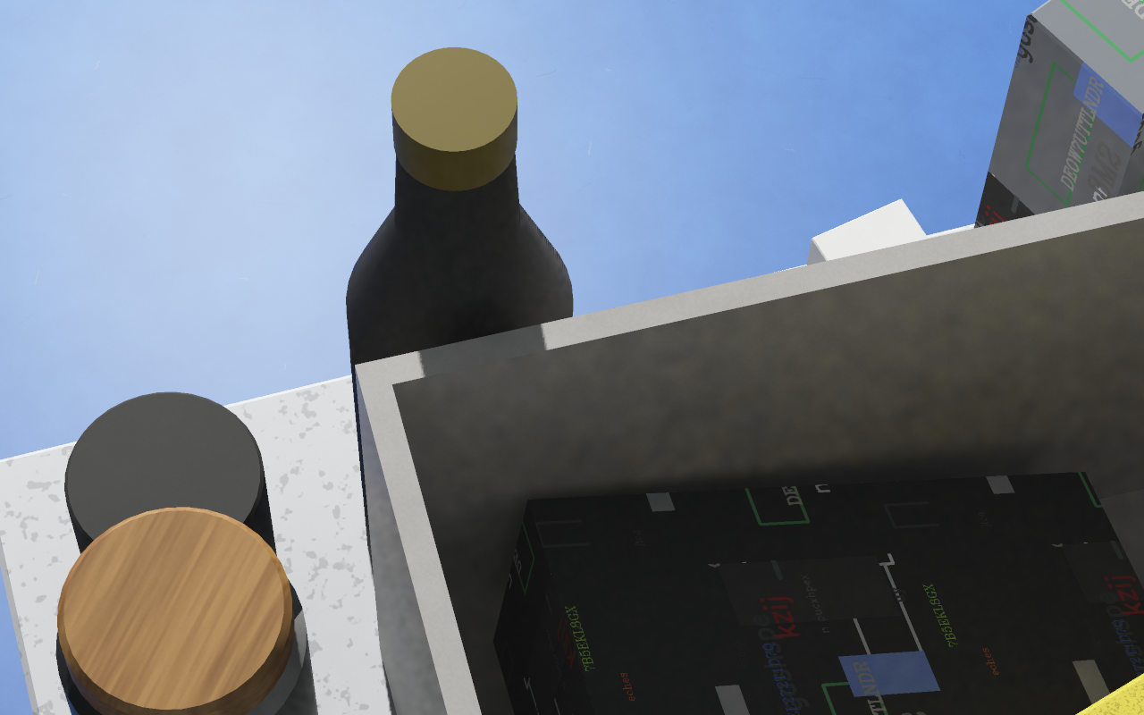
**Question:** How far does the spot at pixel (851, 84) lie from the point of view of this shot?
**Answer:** 199.9 centimetres

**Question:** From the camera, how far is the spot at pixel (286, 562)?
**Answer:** 91.3 centimetres

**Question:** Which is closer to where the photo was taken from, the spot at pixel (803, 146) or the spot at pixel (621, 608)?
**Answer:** the spot at pixel (621, 608)

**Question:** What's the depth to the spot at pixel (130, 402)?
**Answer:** 86.5 centimetres

